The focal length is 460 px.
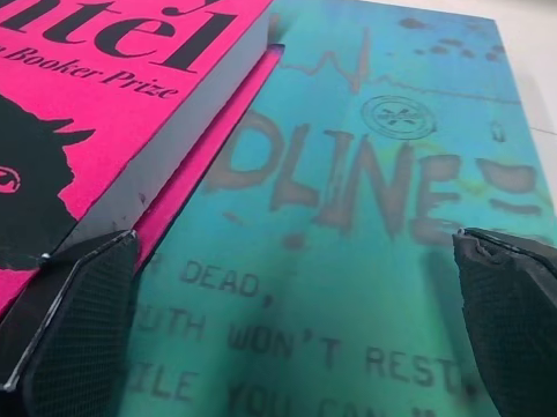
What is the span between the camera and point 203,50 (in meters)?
0.122

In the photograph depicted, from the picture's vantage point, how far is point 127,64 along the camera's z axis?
114 millimetres

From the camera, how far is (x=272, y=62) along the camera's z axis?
171mm

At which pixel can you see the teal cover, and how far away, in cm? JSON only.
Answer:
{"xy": [384, 210], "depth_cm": 12.9}

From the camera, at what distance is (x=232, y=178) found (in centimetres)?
13.2

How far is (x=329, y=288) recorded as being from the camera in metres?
0.110

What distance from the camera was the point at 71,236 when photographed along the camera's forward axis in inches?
3.03

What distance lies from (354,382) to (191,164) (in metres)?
0.071

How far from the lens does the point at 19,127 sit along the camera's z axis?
3.64 inches

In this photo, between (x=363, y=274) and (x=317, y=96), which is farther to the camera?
(x=317, y=96)

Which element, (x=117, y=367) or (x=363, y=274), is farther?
(x=363, y=274)

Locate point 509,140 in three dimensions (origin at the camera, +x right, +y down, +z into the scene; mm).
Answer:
(77, -23, 154)

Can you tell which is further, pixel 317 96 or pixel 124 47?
pixel 317 96

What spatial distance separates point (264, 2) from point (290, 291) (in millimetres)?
94

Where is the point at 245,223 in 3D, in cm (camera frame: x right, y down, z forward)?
(-0.9, 0.4, 12.2)

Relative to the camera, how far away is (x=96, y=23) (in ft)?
0.416

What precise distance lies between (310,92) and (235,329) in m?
0.096

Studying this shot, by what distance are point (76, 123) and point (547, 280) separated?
95mm
